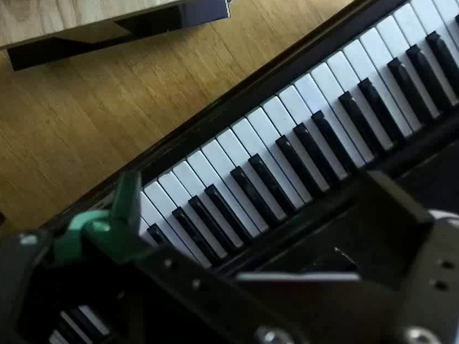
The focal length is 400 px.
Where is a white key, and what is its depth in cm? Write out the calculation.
Location: (329, 86)
Endpoints: (318, 65), (366, 161)
Size in the image = sqrt((366 - 318)^2 + (161 - 65)^2) = 107 px
Real size: about 14.1 cm
Distance = focal length * real size / size in the image = 400 * 14.1 / 107 = 52.7 cm
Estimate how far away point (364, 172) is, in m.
0.517
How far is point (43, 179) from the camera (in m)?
1.308
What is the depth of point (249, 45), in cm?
121.3
